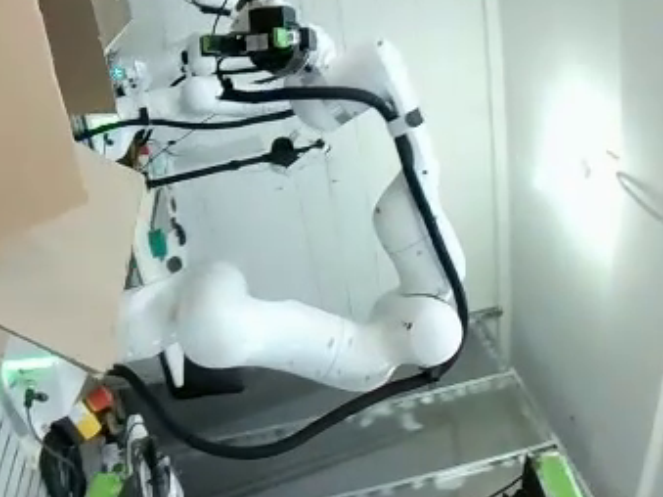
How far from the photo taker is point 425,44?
133.61 inches

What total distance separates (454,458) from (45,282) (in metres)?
3.677

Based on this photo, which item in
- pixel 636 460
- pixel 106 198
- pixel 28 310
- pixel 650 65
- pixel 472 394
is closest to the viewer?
pixel 28 310

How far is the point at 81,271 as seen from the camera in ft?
1.537

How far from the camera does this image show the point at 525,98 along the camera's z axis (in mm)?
3430

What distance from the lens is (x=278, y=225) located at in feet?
12.051

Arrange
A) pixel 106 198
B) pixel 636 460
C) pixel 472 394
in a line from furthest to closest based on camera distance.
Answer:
pixel 472 394 → pixel 636 460 → pixel 106 198

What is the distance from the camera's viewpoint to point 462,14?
11.013 ft

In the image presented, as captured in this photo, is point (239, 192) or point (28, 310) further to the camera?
point (239, 192)

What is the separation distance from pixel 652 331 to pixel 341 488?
1895 millimetres

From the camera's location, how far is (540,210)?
3.589m

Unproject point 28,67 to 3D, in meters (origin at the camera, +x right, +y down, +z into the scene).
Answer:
(-0.188, -0.116, 0.406)

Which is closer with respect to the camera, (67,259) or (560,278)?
(67,259)

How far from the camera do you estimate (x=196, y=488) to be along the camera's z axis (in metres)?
3.865

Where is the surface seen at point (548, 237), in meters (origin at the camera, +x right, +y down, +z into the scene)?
(1.135, -0.064, 3.577)

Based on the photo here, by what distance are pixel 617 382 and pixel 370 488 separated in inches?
56.72

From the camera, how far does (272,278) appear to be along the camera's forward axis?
3.806 metres

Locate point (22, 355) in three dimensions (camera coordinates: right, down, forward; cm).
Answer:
(-44.9, 15.2, 95.3)

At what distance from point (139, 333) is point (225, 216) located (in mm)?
2595

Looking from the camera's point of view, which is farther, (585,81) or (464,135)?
(464,135)

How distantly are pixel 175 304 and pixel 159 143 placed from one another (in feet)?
5.611

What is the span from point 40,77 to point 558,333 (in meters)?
3.639

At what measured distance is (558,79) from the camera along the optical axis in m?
3.121
